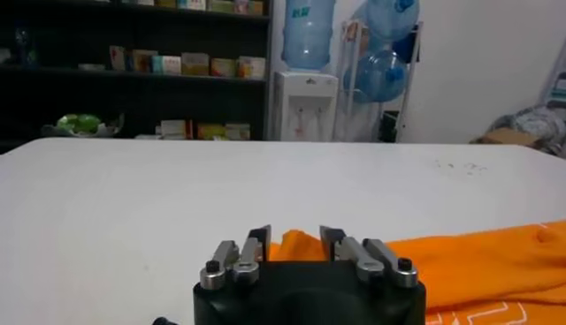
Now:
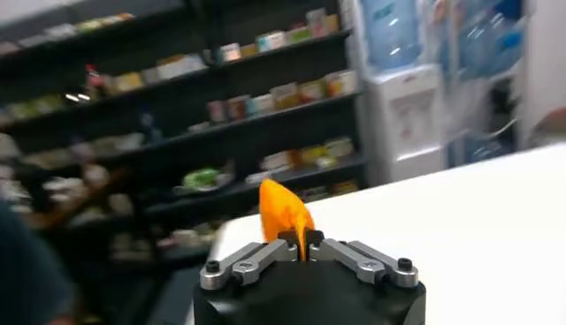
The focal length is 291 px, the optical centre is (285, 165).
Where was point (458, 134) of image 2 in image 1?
hidden
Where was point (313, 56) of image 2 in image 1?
[234, 35]
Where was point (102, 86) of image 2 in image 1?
out of view
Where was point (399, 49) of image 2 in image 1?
[309, 51]
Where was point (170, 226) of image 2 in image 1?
hidden
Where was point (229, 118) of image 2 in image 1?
[129, 68]
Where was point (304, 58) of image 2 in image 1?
[225, 34]
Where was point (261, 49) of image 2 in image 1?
[180, 5]
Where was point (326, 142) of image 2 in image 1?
[227, 123]
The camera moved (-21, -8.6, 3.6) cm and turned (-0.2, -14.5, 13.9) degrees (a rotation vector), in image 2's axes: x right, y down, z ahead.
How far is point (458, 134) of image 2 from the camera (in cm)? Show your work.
Match in image 1: hidden, so can't triangulate
Estimated depth ≈ 175.2 cm
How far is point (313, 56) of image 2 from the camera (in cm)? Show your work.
Match in image 1: (234, 35)
Lens distortion: small
With the camera's turn undone = (234, 35) rotated by (0.2, 14.5, -13.9) degrees = (278, 44)
Parallax in x = 278 - 313 = -35 px
Pixels from centre = 278 - 285 = -7 px
Depth = (focal length * move right - pixels from centre * move ahead) / parallax = (291 * (-21) - (-7) * 3.6) / (-35) = (-6111 - (-25.2)) / (-35) = -6085.8 / (-35) = 173.9 cm
